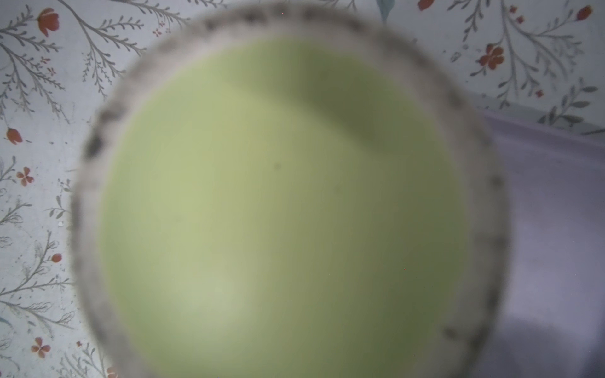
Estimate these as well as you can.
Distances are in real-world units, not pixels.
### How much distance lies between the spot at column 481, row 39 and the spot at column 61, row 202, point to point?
0.280 meters

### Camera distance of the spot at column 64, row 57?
0.138 meters

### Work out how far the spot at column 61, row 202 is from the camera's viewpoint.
0.144 meters

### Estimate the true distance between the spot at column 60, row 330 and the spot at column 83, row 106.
0.148 meters

